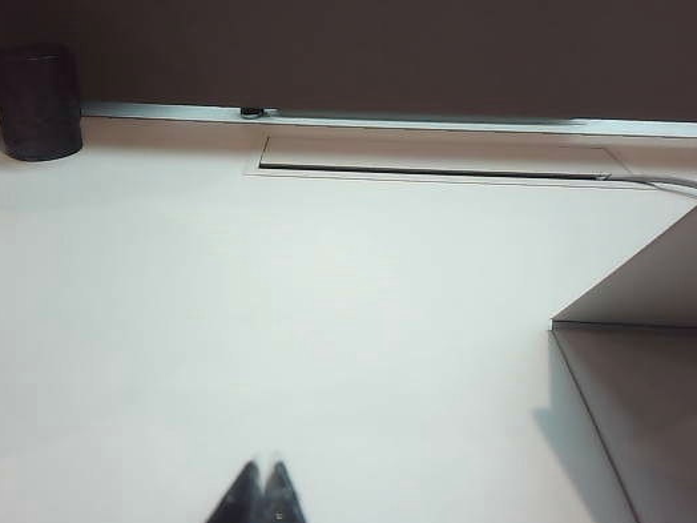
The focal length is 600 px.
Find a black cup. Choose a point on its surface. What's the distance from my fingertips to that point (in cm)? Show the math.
Where the fingertips would meet: pixel (271, 481), depth ≈ 21.8 cm
Black cup: pixel (31, 77), depth ≈ 54.6 cm
Forward = object depth − fingertip depth = 54.6 − 21.8 = 32.8 cm
Right of the fingertips ≈ -24.5 cm
Down from the fingertips ≈ -23.8 cm
Straight-line distance = √(forward² + right² + down²) = √(32.8² + (-24.5)² + (-23.8)²) = 47.4 cm
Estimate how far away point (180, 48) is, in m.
0.65
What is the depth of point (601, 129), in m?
0.66
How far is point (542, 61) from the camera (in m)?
0.63
